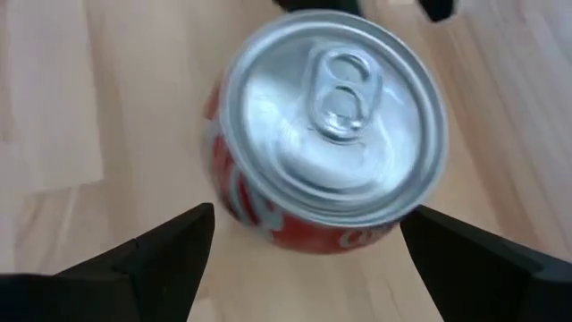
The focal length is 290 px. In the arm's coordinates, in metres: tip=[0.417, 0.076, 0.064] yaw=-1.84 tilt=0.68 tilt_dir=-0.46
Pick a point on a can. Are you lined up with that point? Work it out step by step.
Can: pixel (326, 141)
Where the gripper would land if lowered straight down: (312, 212)
Error right in the image ≈ -0.002 m
Error up in the image ≈ 0.017 m
Image right, in the arm's axes = (cos(yaw), sin(yaw)) = (cos(-1.84), sin(-1.84)) = (-0.266, -0.964)
Image up, in the arm's axes = (-sin(yaw), cos(yaw)) = (0.964, -0.266)
Move = error right × image right + error up × image up = -0.002 × (-0.266, -0.964) + 0.017 × (0.964, -0.266) = (0.017, -0.003) m
Goal = tip + move = (0.417, 0.076) + (0.017, -0.003) = (0.434, 0.073) m
Length of the move = √(0.017² + (-0.003)²) = 0.017 m
Lined up (within 0.02 m)? 0.017 < 0.02, so yes
